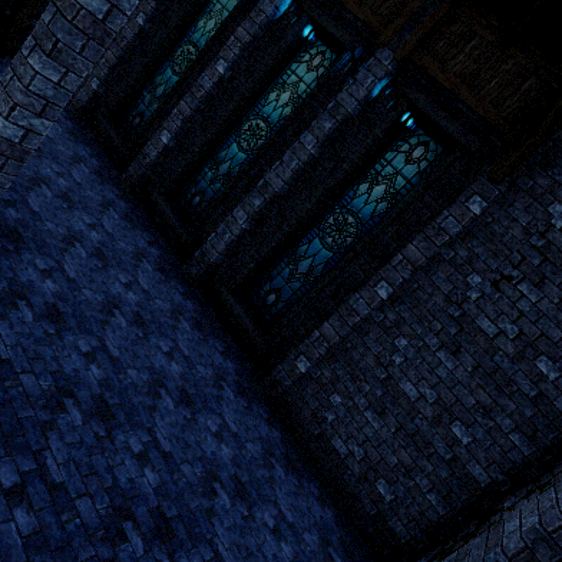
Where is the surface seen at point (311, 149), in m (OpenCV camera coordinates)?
(0.59, -2.43, 8.61)

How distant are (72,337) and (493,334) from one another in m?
5.94

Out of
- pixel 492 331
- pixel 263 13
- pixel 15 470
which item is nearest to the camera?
pixel 15 470

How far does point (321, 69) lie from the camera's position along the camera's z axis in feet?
30.6

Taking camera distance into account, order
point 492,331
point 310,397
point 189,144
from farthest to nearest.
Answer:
point 189,144, point 310,397, point 492,331

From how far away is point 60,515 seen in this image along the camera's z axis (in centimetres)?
410

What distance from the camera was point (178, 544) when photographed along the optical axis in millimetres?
4751

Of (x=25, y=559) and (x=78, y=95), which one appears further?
(x=78, y=95)

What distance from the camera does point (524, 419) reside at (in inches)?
255

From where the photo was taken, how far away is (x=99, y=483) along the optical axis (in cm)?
462

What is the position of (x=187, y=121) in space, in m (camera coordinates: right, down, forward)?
(-2.06, -3.52, 10.31)

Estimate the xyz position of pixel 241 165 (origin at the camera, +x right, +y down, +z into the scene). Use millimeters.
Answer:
(-833, -2463, 9961)

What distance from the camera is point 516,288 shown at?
6746 millimetres

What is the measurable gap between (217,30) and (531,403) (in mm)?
9599

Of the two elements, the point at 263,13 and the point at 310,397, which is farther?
the point at 263,13

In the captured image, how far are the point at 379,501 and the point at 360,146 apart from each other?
19.9 feet

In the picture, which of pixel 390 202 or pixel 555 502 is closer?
pixel 555 502

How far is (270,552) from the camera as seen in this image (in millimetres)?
5602

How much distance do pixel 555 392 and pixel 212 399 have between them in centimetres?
500

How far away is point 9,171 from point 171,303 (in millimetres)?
3665

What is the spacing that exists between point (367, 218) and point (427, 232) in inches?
53.4

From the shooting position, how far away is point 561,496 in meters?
3.73

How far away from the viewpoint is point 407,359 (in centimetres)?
734
